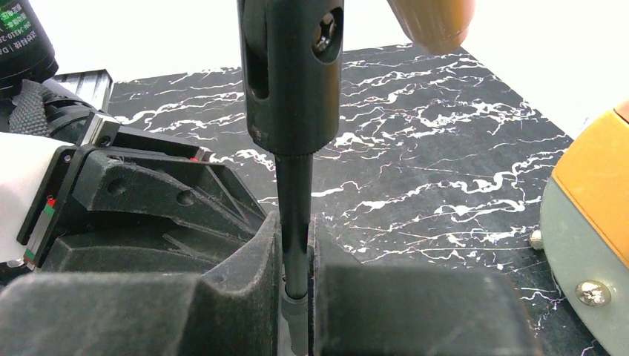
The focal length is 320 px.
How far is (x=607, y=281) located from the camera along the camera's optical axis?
270 millimetres

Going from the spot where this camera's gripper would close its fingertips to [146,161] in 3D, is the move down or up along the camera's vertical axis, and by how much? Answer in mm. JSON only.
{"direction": "up", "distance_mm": 27}

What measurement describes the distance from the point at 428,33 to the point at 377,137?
1.213 feet

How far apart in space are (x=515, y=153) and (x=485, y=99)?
0.449ft

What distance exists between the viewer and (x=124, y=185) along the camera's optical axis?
138 millimetres

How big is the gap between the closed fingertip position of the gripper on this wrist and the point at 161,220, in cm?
8.0

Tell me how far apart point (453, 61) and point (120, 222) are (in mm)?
671

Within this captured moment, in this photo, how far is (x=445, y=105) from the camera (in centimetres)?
54.9

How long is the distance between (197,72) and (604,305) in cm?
65.1

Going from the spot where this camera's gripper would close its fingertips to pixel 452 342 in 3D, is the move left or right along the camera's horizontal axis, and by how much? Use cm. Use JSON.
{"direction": "right", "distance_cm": 2.1}

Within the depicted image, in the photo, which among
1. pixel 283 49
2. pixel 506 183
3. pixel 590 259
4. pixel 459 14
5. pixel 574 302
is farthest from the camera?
pixel 506 183

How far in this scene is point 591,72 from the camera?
481 mm

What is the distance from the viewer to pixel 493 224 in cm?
39.2

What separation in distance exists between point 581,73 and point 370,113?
0.33 metres

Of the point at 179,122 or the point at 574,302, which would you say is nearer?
the point at 574,302

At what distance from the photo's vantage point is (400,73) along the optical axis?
0.61 meters

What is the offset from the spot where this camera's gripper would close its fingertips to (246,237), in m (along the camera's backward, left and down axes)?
(-0.029, 0.030, 0.014)

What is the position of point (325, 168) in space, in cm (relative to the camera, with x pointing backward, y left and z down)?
(-44.7, -1.4, -1.7)

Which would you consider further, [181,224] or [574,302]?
[574,302]

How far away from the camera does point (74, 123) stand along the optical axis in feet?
0.57

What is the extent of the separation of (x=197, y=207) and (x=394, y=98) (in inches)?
18.53

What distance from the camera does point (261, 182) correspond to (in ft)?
1.40

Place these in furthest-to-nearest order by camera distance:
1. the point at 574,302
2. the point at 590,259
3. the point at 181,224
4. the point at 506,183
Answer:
the point at 506,183
the point at 574,302
the point at 590,259
the point at 181,224

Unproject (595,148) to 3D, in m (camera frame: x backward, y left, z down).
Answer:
(-0.271, -0.239, -0.028)

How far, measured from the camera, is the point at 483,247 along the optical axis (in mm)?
371

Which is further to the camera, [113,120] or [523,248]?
[523,248]

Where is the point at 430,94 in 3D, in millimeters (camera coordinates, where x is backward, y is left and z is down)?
(-570, -205, -154)
